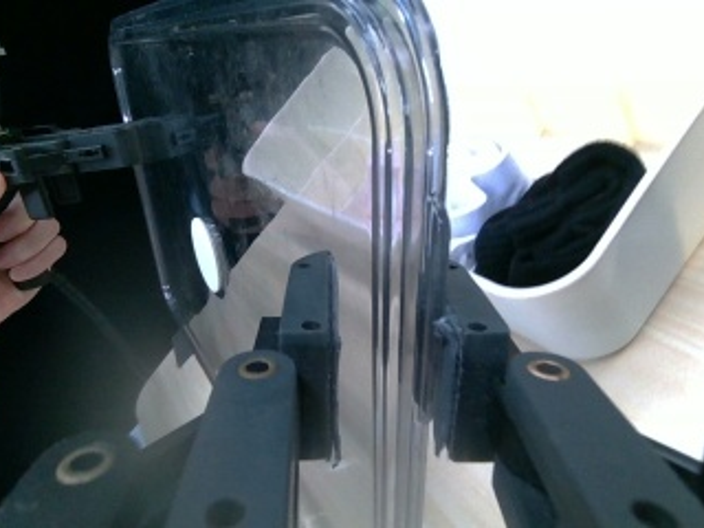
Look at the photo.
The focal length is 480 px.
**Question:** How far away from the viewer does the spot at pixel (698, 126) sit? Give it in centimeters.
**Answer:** 16.8 centimeters

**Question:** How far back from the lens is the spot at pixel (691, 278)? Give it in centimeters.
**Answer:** 21.1 centimeters

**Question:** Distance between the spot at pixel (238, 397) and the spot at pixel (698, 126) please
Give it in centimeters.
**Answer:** 18.2 centimeters

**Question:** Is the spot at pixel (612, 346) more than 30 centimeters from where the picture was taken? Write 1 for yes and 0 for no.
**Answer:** 0

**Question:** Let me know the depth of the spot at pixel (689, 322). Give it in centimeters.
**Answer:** 20.2 centimeters

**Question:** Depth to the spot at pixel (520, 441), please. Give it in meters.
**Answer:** 0.069 meters

